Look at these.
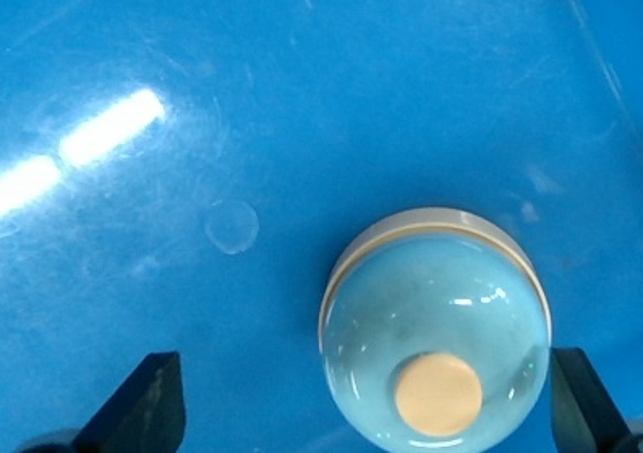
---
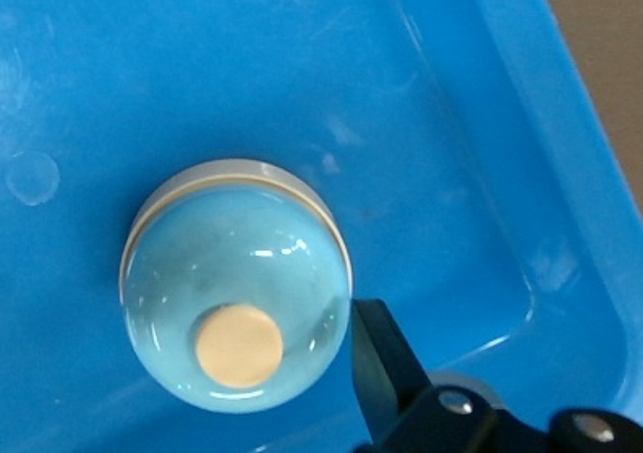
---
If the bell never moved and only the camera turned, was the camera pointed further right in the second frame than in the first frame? Yes
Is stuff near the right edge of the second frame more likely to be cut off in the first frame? Yes
